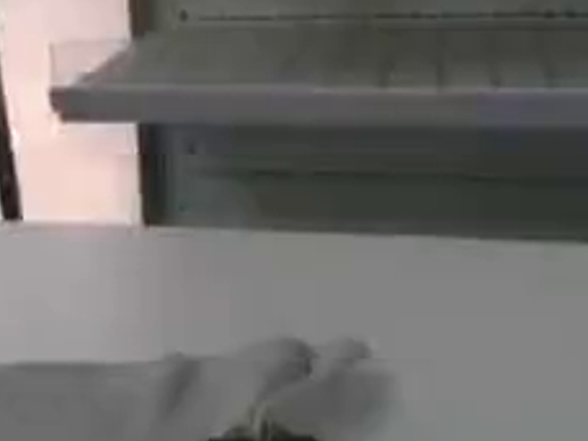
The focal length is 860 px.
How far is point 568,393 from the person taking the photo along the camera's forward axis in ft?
0.797

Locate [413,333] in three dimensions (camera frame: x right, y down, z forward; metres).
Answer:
(0.038, 0.037, 0.279)

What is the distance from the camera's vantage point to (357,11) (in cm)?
124.2

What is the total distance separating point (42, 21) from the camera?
157.7 cm

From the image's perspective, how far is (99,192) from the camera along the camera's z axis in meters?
1.678

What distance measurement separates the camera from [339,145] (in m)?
1.291

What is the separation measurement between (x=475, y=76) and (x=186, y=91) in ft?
0.983

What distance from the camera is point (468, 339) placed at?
274mm

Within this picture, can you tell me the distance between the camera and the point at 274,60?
1.020 m

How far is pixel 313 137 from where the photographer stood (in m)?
1.291

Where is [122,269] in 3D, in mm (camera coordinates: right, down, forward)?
(-68, 19, 334)

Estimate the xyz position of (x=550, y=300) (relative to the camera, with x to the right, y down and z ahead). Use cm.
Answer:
(8.7, 2.8, 29.6)

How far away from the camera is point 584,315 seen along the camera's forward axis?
0.935ft
